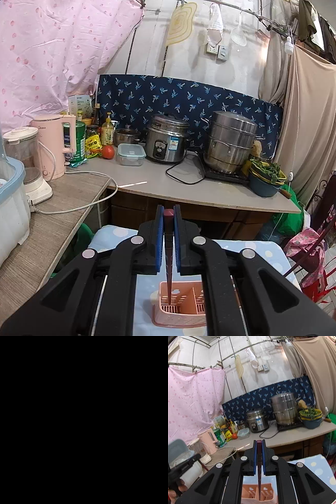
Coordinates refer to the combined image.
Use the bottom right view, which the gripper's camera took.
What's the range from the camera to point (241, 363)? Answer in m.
around 1.114 metres
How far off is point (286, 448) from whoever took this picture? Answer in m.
around 0.700 metres
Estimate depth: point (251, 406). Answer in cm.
around 118.1 centimetres
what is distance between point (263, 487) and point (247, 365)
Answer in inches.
around 57.4 inches
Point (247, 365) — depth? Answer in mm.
around 1108 millimetres
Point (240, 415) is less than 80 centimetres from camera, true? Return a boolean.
false
